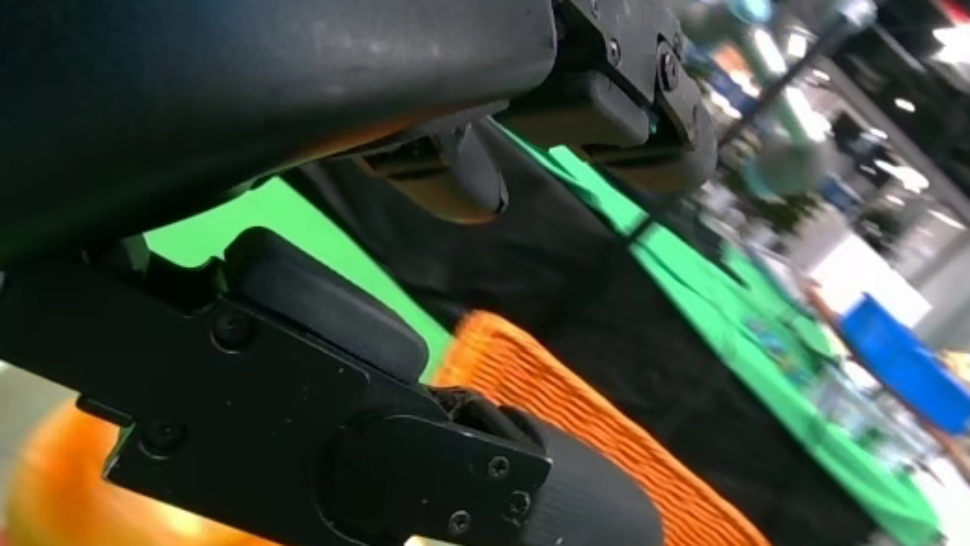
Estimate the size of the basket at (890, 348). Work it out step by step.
Physical span ≈ 23.4 cm
Opposite edges: (848, 313), (968, 423)
Span in pixels = √((968 - 848)² + (423 - 313)²) = 163 px
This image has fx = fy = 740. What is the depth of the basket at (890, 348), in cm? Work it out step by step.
Distance = focal length · physical span / span in pixels = 740 · 23.4 / 163 = 106.2 cm
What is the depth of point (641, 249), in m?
0.997
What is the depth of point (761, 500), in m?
1.079
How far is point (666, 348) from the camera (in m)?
1.016
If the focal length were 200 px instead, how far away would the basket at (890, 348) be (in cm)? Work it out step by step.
Distance = focal length · physical span / span in pixels = 200 · 23.4 / 163 = 28.7 cm
